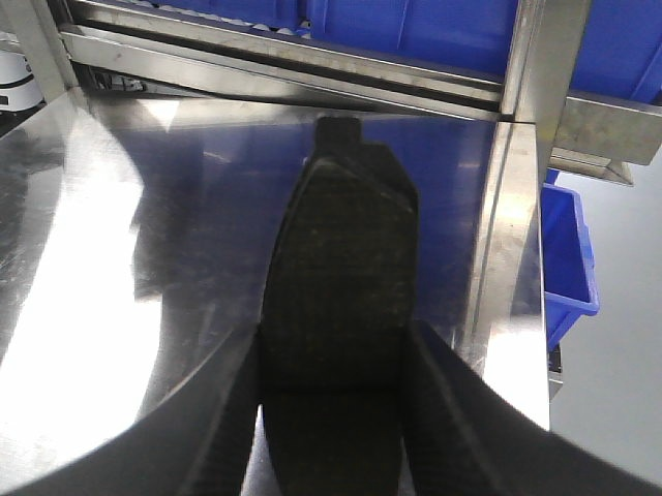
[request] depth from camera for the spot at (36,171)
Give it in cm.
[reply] Close to 55.6 cm.
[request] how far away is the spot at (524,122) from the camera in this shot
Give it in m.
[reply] About 0.584 m from the camera.
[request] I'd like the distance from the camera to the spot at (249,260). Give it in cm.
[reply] 43.7 cm or so.
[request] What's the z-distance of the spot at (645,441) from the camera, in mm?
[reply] Close to 1165 mm.
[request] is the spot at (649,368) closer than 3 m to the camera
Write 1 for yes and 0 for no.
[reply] 1
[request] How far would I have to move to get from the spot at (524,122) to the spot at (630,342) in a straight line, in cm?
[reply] The distance is about 103.8 cm.
